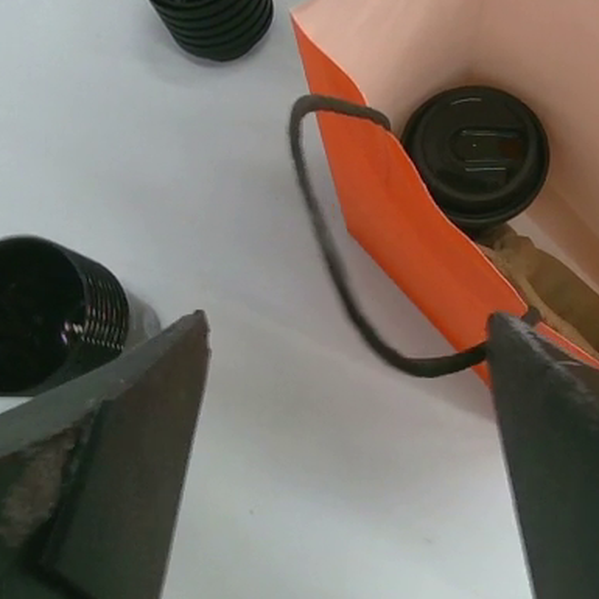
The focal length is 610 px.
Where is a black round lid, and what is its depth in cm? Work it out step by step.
Location: (473, 140)
Edge pixels: (445, 91), (518, 212)
Apparent size = √((518 − 445)² + (212 − 91)²) = 141 px
True size ≈ 8.6 cm
Distance from the camera = focal length × true size / apparent size = 610 × 8.6 / 141 = 37.2 cm
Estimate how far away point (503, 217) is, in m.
0.355
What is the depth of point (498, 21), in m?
0.325
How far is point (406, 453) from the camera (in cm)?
42.7
